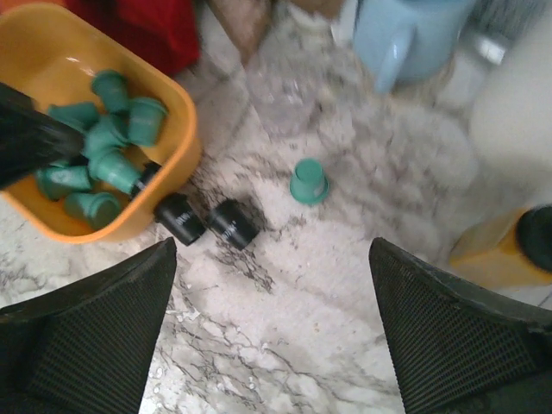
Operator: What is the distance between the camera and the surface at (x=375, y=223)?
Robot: Approx. 31.5 centimeters.
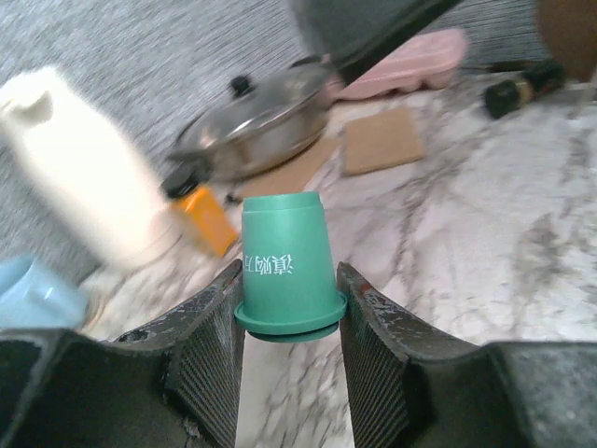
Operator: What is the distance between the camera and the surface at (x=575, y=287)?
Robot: Approx. 26.7 centimeters.
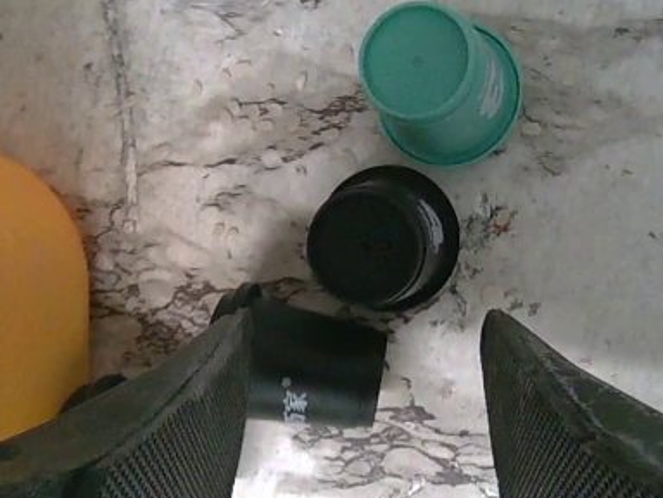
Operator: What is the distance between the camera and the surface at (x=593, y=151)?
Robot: Approx. 16.5 centimeters.
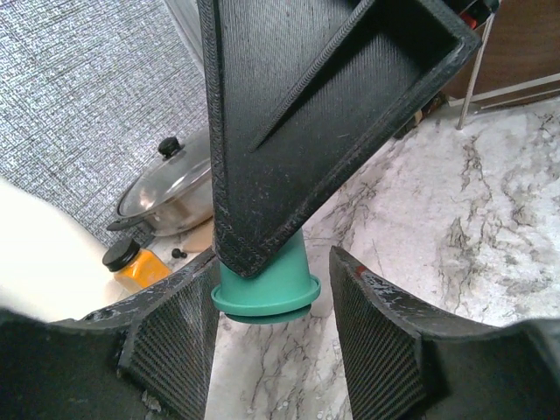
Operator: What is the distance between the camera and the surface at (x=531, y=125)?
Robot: Approx. 38.9 centimeters.
